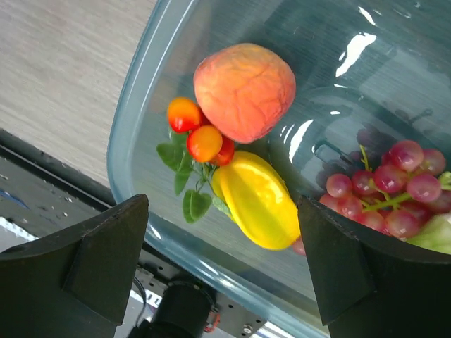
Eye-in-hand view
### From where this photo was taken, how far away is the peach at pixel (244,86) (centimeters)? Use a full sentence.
Relative to the camera, the peach at pixel (244,86) sits at a depth of 16.3 centimeters.

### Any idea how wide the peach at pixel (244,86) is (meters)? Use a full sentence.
For the peach at pixel (244,86), the width is 0.062 meters.

